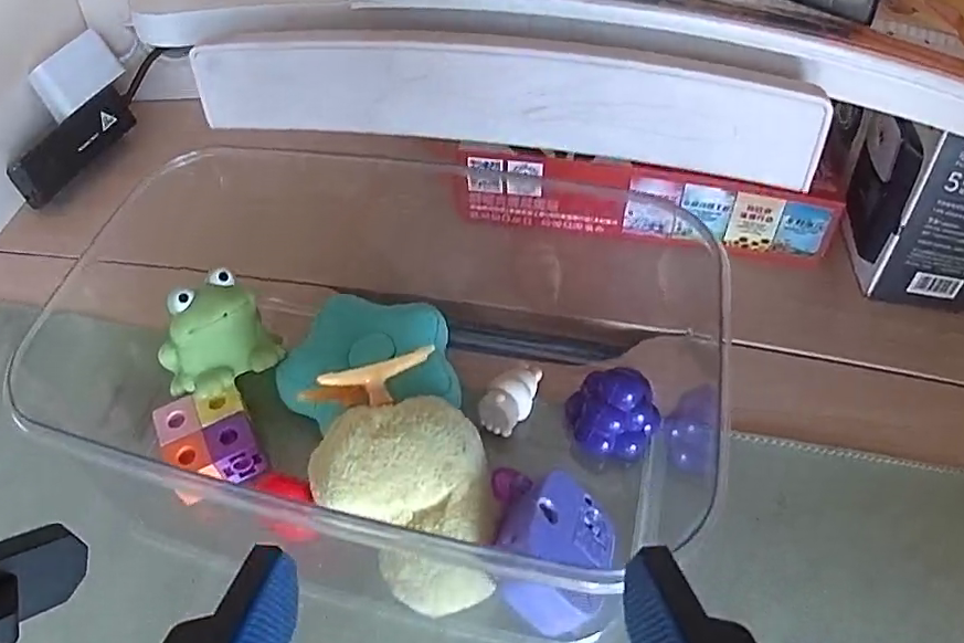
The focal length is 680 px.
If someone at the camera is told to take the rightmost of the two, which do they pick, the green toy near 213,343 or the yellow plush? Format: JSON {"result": "the yellow plush"}
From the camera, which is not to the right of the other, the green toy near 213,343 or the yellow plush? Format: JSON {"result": "the green toy"}
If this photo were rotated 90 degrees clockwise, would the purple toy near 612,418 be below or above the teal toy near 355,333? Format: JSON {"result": "below"}
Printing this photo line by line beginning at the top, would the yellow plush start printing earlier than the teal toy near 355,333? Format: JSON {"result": "no"}
